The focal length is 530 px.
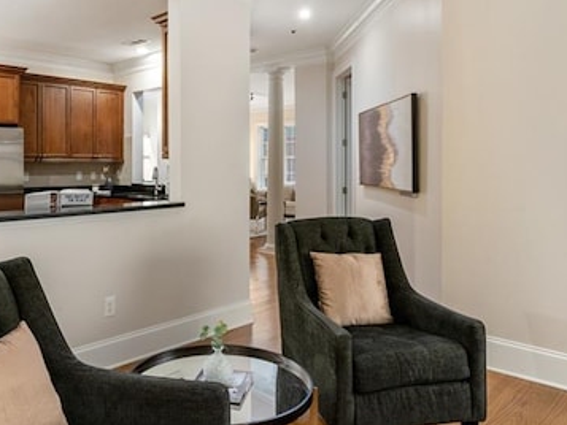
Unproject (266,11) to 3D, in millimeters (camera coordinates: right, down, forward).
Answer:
(-174, -1908, 4930)

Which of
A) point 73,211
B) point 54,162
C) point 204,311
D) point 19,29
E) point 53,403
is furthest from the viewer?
point 54,162

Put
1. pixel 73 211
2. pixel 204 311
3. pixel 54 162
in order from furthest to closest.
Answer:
pixel 54 162, pixel 204 311, pixel 73 211

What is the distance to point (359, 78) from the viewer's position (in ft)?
18.2

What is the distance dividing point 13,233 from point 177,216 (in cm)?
116

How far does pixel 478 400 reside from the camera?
2.44 meters

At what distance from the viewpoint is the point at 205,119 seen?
3729 mm

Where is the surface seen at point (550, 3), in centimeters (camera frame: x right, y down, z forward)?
(148, -118, 315)

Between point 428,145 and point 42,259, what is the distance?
8.65 feet

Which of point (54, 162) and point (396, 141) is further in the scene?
point (54, 162)

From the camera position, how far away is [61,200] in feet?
15.0

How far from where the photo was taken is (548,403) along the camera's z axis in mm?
3046

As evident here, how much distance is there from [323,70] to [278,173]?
4.96 ft

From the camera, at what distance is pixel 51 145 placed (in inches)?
246

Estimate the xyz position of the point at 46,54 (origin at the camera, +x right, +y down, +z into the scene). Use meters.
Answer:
(-3.02, -2.02, 6.29)

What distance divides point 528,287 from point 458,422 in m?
1.15

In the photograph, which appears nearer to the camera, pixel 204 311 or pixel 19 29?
pixel 204 311

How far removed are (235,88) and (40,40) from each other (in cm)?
317

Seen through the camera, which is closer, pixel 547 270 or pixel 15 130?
pixel 547 270

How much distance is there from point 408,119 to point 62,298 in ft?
8.80

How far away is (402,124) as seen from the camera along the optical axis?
13.4 ft

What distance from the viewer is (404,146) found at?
13.4 ft

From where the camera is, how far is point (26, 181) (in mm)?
6300
